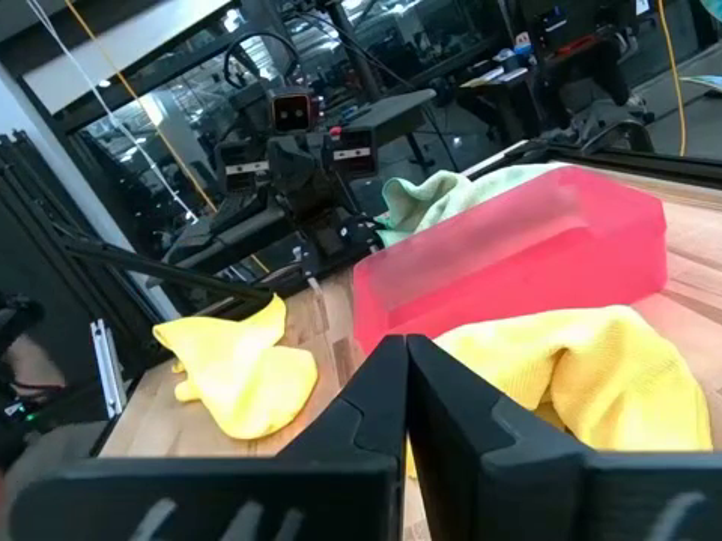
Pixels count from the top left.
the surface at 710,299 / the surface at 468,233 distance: 253 millimeters.
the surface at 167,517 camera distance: 36 millimeters.
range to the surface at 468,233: 553 millimeters.
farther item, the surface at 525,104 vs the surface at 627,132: The surface at 525,104.
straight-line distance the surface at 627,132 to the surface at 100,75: 3331 millimeters.
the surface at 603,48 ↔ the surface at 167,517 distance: 3039 millimeters.
